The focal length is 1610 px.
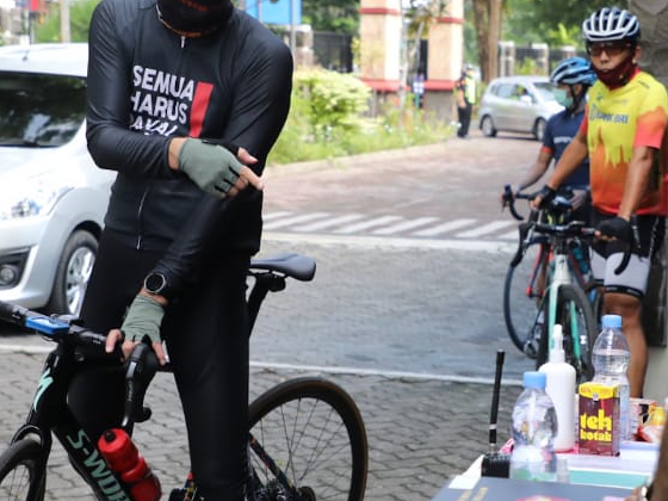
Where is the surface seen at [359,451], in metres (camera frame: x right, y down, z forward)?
(0.08, 0.65, 5.18)

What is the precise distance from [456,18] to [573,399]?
121ft

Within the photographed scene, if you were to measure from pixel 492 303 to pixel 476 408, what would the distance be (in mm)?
4121

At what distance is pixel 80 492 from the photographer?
668cm

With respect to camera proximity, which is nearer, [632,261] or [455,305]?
[632,261]

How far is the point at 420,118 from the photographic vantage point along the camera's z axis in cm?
3599

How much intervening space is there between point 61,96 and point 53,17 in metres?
29.6

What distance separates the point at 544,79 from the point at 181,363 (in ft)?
129

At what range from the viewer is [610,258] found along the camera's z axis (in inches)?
315

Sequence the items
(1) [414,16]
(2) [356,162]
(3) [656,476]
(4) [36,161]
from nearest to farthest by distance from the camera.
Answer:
(3) [656,476] → (4) [36,161] → (2) [356,162] → (1) [414,16]

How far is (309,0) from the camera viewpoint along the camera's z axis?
70937 mm

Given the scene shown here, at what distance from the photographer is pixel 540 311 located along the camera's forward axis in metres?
9.15

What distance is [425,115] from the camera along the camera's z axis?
123 feet

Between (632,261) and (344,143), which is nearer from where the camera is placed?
(632,261)

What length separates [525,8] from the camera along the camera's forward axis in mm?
71390

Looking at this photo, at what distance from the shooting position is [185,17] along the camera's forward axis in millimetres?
4046

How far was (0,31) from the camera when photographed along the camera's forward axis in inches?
895

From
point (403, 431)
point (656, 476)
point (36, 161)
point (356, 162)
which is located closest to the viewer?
point (656, 476)

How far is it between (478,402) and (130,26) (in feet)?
16.0

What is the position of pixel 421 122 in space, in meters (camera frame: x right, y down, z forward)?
(1.94, -2.83, 35.61)

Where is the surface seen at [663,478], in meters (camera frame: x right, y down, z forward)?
(0.49, 0.34, 2.35)

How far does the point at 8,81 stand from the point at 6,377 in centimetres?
340
